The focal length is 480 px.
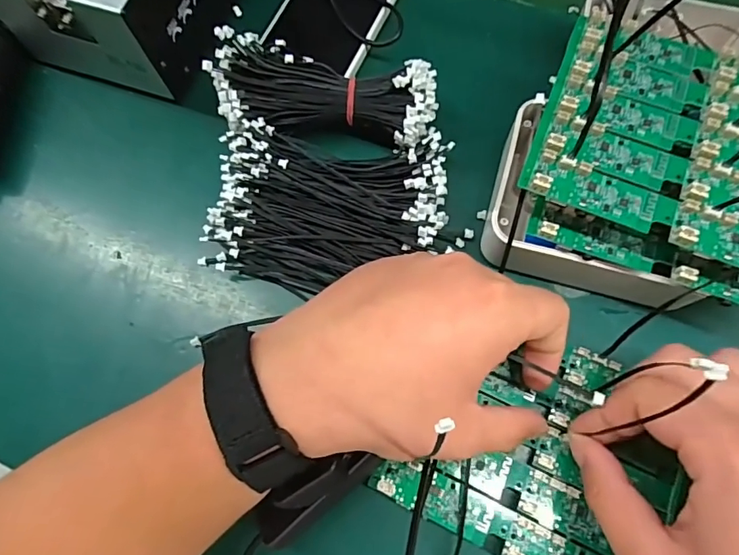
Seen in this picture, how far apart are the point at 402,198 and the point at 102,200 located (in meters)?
0.216

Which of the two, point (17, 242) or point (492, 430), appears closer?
point (492, 430)

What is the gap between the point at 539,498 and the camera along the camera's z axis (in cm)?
24.8

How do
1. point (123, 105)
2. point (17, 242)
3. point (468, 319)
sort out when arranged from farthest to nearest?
point (123, 105)
point (17, 242)
point (468, 319)

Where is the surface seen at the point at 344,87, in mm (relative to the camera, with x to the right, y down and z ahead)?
(-16, -120, 300)

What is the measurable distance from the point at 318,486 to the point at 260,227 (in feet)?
0.522

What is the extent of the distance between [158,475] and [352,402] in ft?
0.266

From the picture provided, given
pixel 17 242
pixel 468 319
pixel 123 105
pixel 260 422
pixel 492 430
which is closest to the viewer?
pixel 260 422

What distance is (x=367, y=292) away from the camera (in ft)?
0.696

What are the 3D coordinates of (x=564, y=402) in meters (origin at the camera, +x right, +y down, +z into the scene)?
(0.109, 0.070, 0.266)

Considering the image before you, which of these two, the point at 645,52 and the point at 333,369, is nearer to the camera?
the point at 333,369

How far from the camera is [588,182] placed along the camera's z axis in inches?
9.18

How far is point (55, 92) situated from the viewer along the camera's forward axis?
0.356 metres

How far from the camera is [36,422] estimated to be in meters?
0.292

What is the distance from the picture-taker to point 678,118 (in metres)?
0.244

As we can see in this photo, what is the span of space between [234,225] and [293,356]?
0.446 feet

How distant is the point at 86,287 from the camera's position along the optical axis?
30.6 centimetres

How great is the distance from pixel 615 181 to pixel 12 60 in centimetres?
40.9

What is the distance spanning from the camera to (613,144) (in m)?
0.240

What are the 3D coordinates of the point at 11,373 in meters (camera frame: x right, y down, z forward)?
(-0.225, 0.061, 0.298)

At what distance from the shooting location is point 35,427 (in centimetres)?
29.1

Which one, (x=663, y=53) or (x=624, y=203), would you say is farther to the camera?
(x=663, y=53)

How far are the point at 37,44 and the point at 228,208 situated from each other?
7.72 inches
